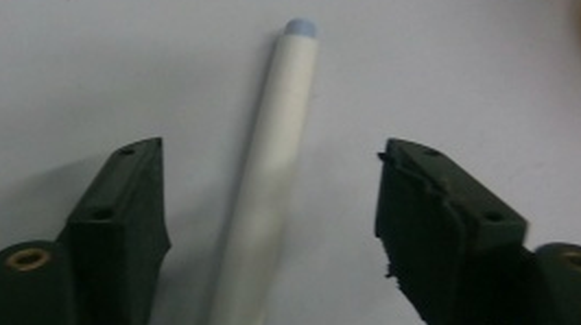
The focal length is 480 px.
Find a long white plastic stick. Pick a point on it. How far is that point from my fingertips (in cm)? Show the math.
Where the fingertips would meet: pixel (269, 191), depth ≈ 11.4 cm
Long white plastic stick: pixel (263, 199), depth ≈ 12.3 cm
Forward = object depth - fingertip depth = 12.3 - 11.4 = 0.9 cm
Right of the fingertips ≈ -0.1 cm
Down from the fingertips ≈ 0.3 cm
Total distance = sqrt(forward^2 + right^2 + down^2) = sqrt(0.9^2 + (-0.1)^2 + 0.3^2) = 1.0 cm
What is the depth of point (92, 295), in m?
0.07
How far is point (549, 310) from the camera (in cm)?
6.1
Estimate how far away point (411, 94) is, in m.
0.16
